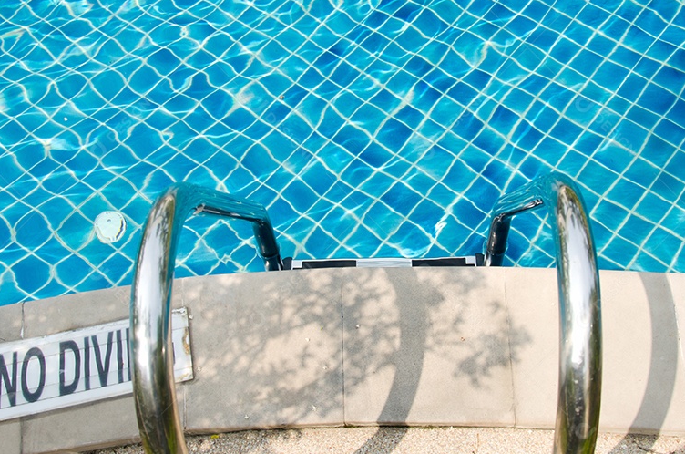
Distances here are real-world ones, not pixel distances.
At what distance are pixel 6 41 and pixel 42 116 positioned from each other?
2.70 ft

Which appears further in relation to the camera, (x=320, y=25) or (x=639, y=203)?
(x=320, y=25)

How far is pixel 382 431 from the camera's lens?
117 inches

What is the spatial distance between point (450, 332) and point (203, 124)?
96.1 inches

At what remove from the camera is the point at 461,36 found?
5.05 meters

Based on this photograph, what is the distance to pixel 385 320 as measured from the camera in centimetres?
321

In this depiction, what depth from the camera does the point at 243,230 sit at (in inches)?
174

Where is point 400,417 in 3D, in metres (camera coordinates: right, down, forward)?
(0.24, 0.78, 2.96)

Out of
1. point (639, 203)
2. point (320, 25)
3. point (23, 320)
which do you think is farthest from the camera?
point (320, 25)

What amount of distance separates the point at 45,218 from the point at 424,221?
2335 millimetres

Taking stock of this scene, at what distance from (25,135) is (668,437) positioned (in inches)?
164

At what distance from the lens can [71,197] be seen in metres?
4.58

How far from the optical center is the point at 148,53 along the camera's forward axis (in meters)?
5.14

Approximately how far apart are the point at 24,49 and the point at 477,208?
3.42 m

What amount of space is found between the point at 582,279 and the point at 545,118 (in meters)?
3.11

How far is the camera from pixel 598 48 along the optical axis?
193 inches

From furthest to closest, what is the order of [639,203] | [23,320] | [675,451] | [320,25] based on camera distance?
[320,25], [639,203], [23,320], [675,451]

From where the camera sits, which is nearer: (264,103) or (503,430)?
(503,430)

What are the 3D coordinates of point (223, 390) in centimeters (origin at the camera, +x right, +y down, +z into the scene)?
(-50, 69, 308)

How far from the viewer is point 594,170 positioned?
4440mm

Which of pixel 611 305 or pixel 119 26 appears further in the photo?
pixel 119 26

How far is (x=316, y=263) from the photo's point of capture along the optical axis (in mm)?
3996

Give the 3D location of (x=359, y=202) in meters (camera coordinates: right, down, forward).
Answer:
(0.11, -0.15, 4.50)
